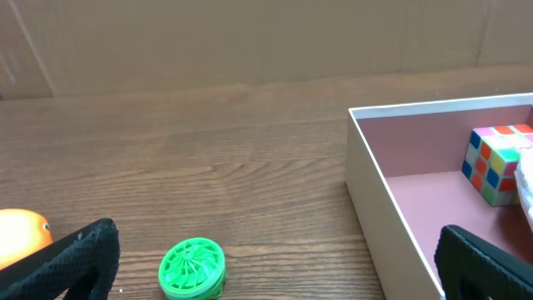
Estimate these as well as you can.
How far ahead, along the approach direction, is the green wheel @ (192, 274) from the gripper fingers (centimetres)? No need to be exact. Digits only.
10
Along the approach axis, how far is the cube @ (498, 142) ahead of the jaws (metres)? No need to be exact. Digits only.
0.20
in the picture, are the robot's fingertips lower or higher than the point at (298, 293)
higher
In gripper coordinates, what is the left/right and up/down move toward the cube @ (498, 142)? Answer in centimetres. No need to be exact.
21 to the right / 8 down
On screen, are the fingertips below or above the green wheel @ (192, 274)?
above
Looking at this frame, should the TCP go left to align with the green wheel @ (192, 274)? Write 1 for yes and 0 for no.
1
